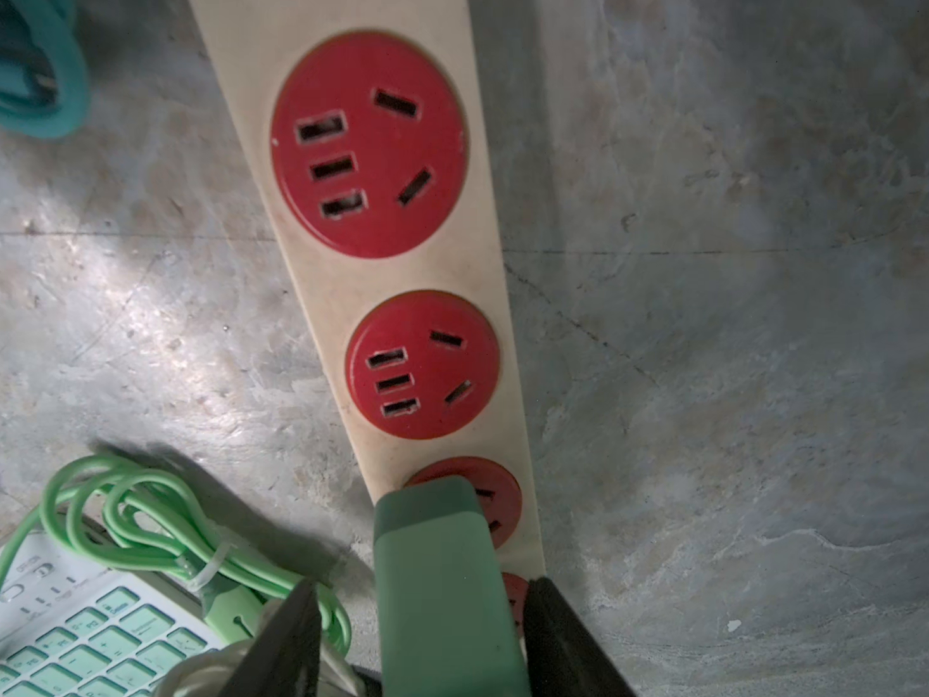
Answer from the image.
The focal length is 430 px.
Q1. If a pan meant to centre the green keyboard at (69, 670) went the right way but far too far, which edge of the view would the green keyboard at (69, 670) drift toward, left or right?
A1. right

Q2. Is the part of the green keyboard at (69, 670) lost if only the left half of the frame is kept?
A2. no

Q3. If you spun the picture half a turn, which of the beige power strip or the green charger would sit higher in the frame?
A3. the green charger

